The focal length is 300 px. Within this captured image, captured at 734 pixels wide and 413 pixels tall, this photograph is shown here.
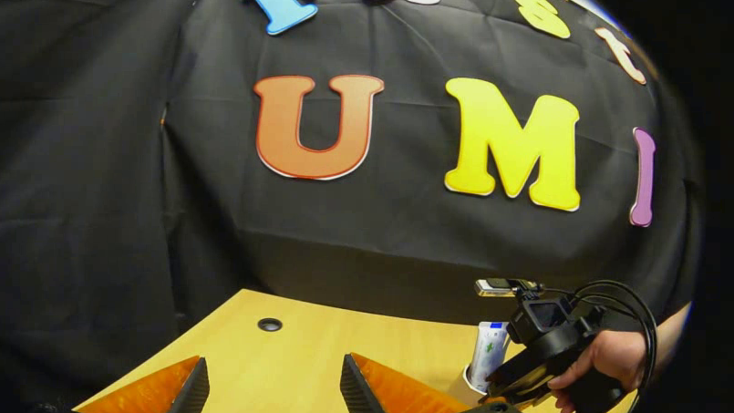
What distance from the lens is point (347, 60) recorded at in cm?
61.6

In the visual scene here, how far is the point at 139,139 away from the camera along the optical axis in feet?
1.610

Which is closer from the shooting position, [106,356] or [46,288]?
[46,288]

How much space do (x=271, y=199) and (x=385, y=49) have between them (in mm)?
497

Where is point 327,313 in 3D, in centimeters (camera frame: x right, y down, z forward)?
(-7.2, 24.7, 55.1)

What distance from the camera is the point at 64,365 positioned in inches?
10.90

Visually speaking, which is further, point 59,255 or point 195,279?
point 195,279

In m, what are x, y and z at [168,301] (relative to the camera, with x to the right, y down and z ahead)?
(-0.494, 0.272, 0.565)

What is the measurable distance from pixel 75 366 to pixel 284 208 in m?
0.702

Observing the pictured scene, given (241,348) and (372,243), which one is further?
(372,243)

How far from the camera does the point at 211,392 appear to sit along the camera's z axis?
0.858 ft

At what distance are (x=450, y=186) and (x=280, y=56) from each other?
20.98 inches

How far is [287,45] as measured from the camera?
62.2 centimetres

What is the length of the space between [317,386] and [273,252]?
350 millimetres

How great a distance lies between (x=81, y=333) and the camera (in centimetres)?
34.0

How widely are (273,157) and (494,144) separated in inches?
19.23

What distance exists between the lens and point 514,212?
0.573 metres

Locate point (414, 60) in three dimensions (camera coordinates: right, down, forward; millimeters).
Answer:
(138, -387, 601)

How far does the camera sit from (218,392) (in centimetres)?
26.6

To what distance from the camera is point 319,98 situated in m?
0.615

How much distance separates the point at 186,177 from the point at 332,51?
1.651ft
